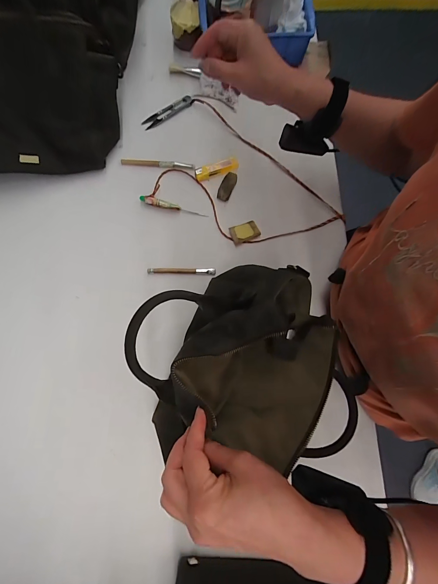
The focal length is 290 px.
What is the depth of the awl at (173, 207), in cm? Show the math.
Opposite edges: (140, 196), (205, 216)
Physical size across the view ≈ 11.7 cm
Size in pixels = sqrt((205 - 140)^2 + (216 - 196)^2) = 68 px
Distance from the camera = focal length * physical size / size in pixels = 290 * 11.7 / 68 = 49.9 cm
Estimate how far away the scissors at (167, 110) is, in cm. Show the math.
Opposite edges: (142, 125), (191, 97)
Physical size across the view ≈ 10.5 cm
Size in pixels = sqrt((191 - 142)^2 + (125 - 97)^2) = 56 px
Distance from the camera = focal length * physical size / size in pixels = 290 * 10.5 / 56 = 54.4 cm
